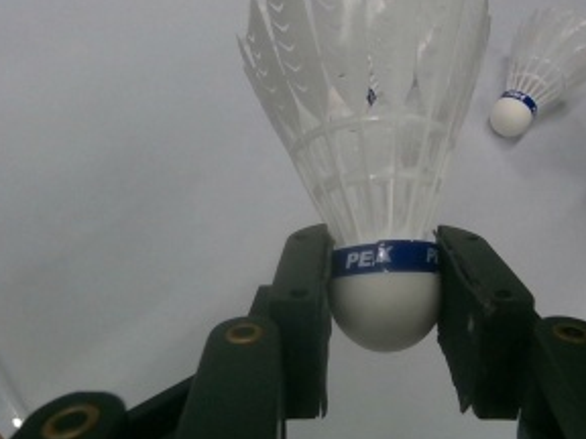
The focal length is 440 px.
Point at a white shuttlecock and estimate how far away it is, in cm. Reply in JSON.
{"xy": [556, 47], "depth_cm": 27.9}
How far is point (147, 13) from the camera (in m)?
0.255
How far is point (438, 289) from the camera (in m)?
0.084
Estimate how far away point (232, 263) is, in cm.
21.3
